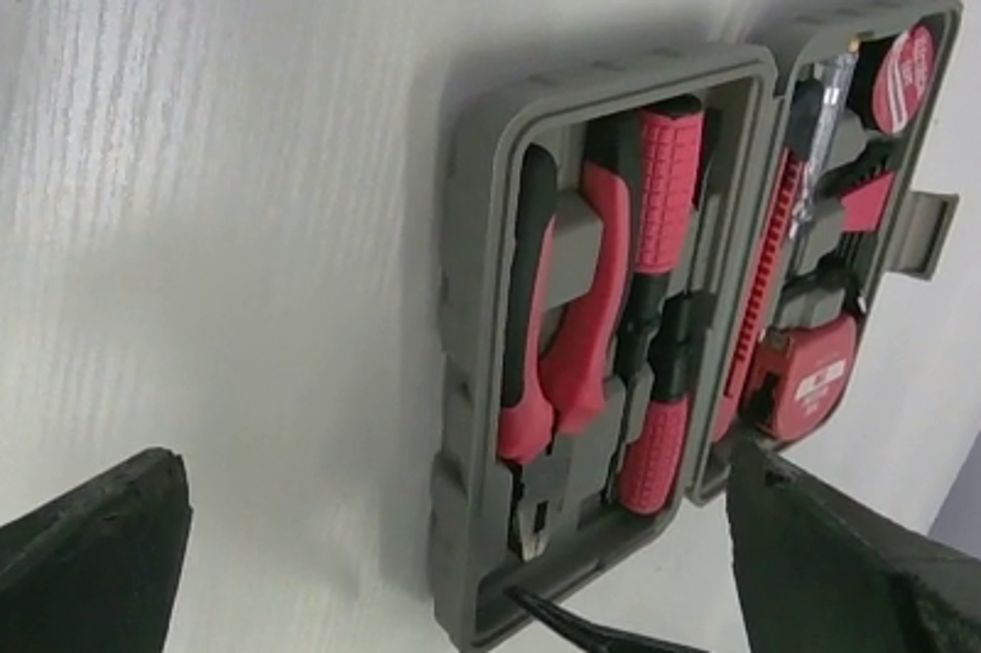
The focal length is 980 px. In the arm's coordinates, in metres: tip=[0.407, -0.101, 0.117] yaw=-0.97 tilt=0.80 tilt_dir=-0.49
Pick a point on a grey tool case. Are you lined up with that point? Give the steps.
Grey tool case: pixel (477, 251)
Spot straight below the gripper: (165, 259)
Error right in the image: about 0.071 m
Error up in the image: about -0.013 m
Image right, in the arm's axes = (cos(yaw), sin(yaw)) = (cos(-0.97), sin(-0.97)) = (0.565, -0.825)
Image up, in the arm's axes = (-sin(yaw), cos(yaw)) = (0.825, 0.565)
Move = error right * image right + error up * image up = 0.071 * (0.565, -0.825) + (-0.013) * (0.825, 0.565) = (0.029, -0.066) m
Target = tip + move = (0.407, -0.101) + (0.029, -0.066) = (0.436, -0.167) m
Distance to move = sqrt(0.029^2 + (-0.066)^2) = 0.072 m
Lined up (within 0.02 m)? 0.072 >= 0.02, so no
